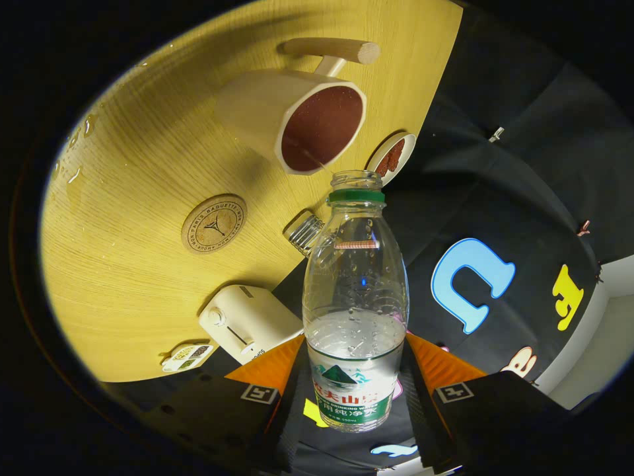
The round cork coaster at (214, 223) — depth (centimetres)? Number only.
24.7
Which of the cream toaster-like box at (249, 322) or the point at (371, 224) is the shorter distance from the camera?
point at (371, 224)
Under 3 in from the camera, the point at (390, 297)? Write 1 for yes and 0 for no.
0
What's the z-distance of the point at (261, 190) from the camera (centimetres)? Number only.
28.0
